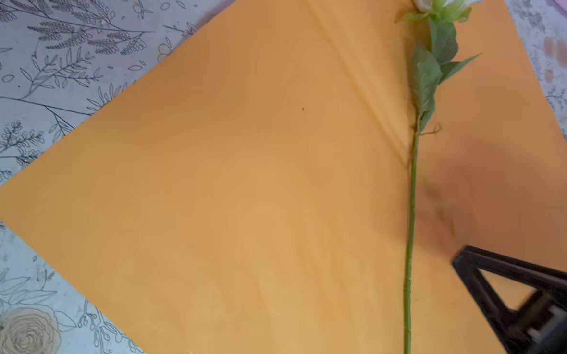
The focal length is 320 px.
Question: Let me know the depth of point [499, 201]. Roughly is fine.
Answer: The depth is 43 cm.

Question: Let me know the depth of point [339, 325]. Roughly is fine.
Answer: The depth is 30 cm.

Question: Let me know the depth of point [190, 128]. Roughly is fine.
Answer: The depth is 24 cm.

Question: Let me know the depth of point [213, 208]. Roughly is fine.
Answer: The depth is 24 cm.

Question: Let me know the depth of point [478, 192]. Roughly is fine.
Answer: The depth is 41 cm.

